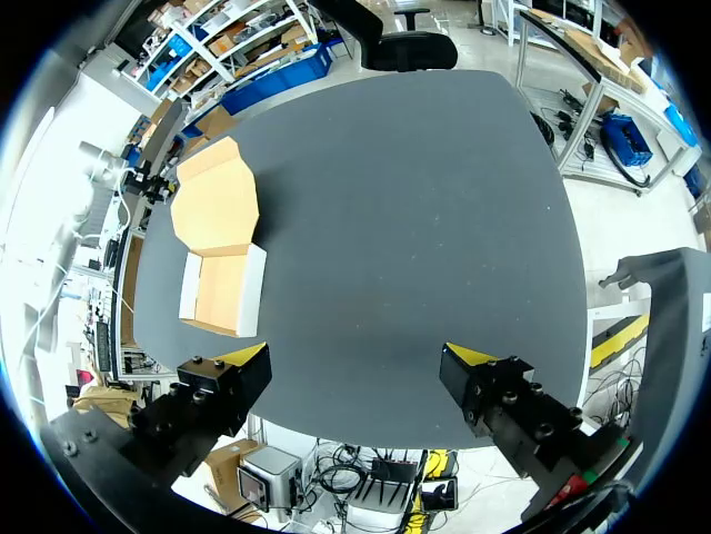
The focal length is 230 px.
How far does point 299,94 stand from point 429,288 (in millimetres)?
2248

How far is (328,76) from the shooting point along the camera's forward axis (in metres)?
1.634

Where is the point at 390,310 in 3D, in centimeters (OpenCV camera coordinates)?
(4.0, 5.4, 28.5)

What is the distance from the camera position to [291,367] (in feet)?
1.013

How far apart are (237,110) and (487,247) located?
9.539 feet

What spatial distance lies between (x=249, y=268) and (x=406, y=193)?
25.9 centimetres

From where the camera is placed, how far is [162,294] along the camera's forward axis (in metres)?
0.475

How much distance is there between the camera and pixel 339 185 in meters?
0.354

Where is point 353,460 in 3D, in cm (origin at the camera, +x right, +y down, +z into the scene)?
(-2.0, 87.7, 80.2)

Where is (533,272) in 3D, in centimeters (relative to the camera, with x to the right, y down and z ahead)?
(22.2, 0.6, 23.5)

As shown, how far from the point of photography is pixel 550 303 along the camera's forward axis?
21.9 cm

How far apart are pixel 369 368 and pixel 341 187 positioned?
0.267m

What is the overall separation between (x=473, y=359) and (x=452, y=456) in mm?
1126

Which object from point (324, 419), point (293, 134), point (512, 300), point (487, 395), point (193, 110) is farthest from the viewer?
point (193, 110)

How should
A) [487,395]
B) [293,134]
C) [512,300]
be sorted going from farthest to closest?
[293,134] > [512,300] > [487,395]

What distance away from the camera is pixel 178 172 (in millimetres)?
339

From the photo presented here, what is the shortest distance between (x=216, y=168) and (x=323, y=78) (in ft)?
6.801

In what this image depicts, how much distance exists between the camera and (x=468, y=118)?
312mm

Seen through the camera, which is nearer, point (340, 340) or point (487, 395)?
point (487, 395)

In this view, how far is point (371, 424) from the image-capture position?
25.6 centimetres

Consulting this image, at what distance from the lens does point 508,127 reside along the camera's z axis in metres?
0.285

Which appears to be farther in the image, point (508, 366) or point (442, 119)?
point (442, 119)

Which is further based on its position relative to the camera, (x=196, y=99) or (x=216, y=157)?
(x=196, y=99)
